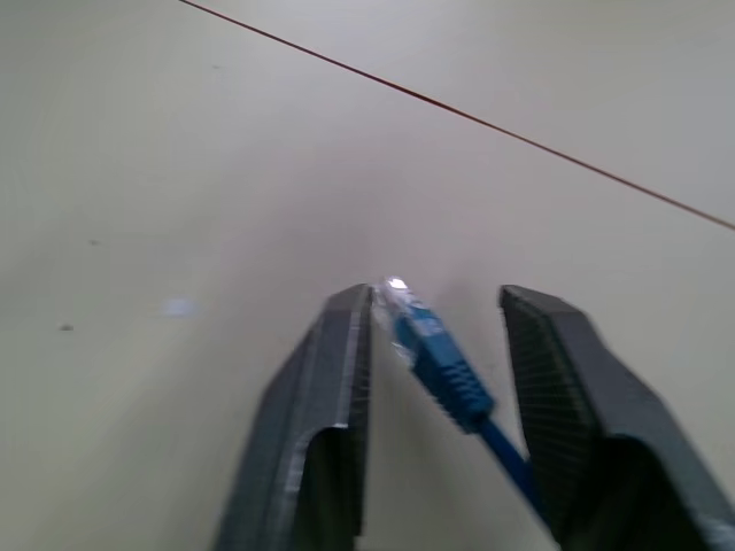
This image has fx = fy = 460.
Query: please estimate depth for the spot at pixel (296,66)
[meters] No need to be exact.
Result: About 0.17 meters.
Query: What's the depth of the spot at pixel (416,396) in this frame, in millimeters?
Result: About 102 millimeters.
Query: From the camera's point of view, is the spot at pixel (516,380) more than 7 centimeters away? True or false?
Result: True.
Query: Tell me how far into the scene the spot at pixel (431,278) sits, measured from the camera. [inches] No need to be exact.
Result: About 5 inches.
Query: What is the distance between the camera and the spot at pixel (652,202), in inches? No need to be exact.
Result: About 6 inches.
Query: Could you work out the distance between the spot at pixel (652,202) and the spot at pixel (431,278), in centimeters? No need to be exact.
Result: About 9 centimeters.
